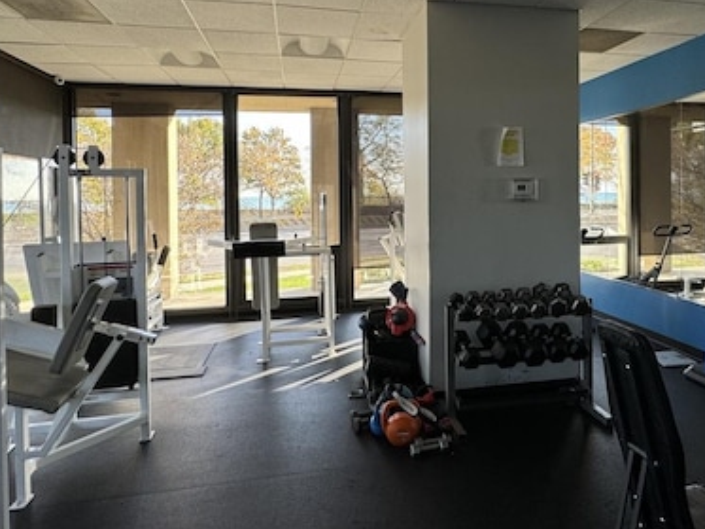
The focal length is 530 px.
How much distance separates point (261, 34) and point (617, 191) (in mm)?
3800

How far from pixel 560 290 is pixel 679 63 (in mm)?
2452

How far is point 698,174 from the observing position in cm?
436

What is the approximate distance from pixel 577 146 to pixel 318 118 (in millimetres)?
3352

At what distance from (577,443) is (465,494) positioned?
0.83 meters

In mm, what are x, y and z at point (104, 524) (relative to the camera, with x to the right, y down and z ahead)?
(-1047, 1096, 2586)

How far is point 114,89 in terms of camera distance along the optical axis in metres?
5.87

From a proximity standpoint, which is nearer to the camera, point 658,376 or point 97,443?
point 658,376

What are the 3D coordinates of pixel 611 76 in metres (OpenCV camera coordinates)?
(2.71, -1.97, 5.11)

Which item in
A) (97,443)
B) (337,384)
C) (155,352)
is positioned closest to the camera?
(97,443)

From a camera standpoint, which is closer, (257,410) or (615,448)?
(615,448)

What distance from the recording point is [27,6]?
11.8 ft

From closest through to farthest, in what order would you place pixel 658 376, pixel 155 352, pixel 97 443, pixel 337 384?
1. pixel 658 376
2. pixel 97 443
3. pixel 337 384
4. pixel 155 352

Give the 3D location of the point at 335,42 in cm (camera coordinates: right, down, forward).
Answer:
(-13, -185, 424)

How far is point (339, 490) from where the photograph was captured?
8.89 feet

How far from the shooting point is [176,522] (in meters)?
2.56

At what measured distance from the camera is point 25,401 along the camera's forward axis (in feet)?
7.28

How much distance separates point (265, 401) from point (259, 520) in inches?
52.6

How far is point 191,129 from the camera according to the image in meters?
5.96

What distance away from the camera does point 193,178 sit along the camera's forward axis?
19.7 ft

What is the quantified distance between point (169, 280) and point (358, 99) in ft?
9.62

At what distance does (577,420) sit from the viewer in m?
3.29

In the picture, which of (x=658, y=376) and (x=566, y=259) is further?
(x=566, y=259)
